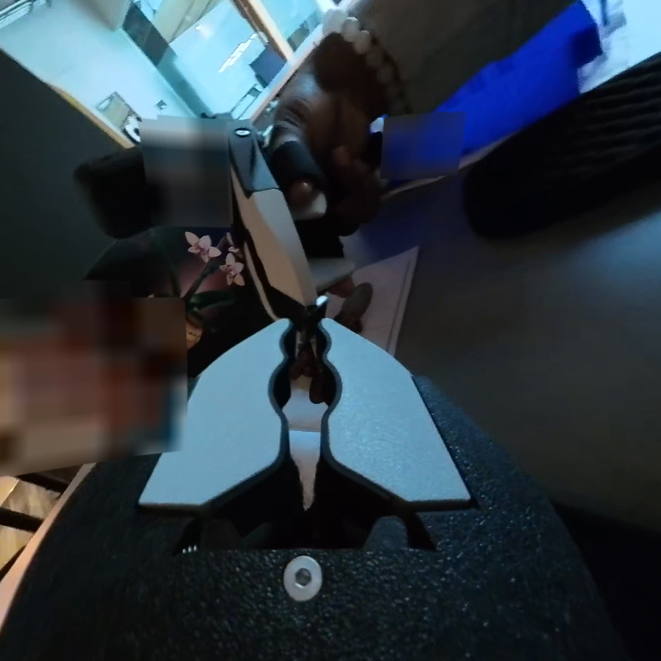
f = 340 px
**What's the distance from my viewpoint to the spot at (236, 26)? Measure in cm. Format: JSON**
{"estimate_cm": 430.2}

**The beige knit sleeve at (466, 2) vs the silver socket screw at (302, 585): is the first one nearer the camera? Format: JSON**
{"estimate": false}

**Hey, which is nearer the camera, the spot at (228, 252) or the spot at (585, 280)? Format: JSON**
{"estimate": "spot at (585, 280)"}

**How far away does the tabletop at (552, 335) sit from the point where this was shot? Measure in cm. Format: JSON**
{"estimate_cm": 20.7}

